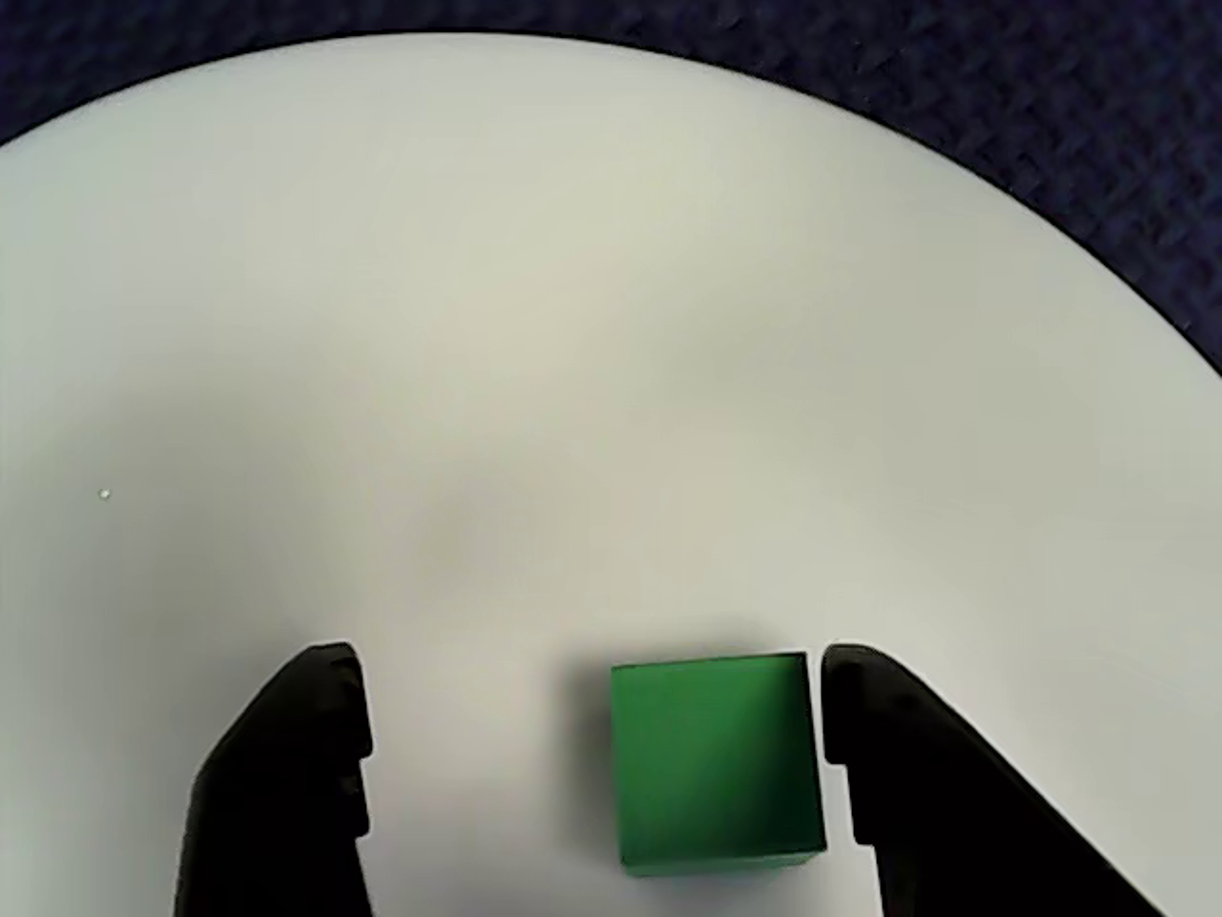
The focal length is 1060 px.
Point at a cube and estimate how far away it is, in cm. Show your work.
Position in the image: (715, 734)
Endpoints: (616, 771), (816, 757)
Size in pixels = √((816 − 616)² + (771 − 757)²) = 200 px
True size ≈ 2.1 cm
Depth = focal length × true size ÷ size in pixels = 1060 × 2.1 ÷ 200 = 11.1 cm
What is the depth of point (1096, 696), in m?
0.119
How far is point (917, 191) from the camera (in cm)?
13.0
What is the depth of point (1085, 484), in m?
0.125
